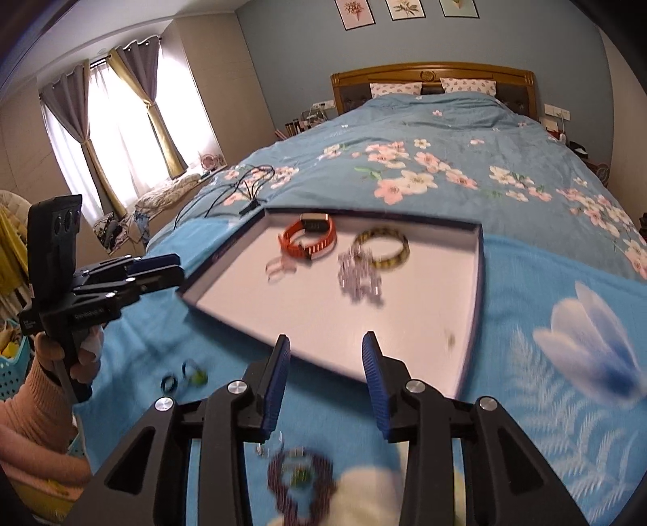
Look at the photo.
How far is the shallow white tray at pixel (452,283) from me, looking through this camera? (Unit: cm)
20.7
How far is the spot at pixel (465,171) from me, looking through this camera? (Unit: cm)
56.0
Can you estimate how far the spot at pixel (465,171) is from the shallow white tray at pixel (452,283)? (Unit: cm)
53.8
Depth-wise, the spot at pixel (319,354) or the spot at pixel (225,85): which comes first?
spot at pixel (319,354)
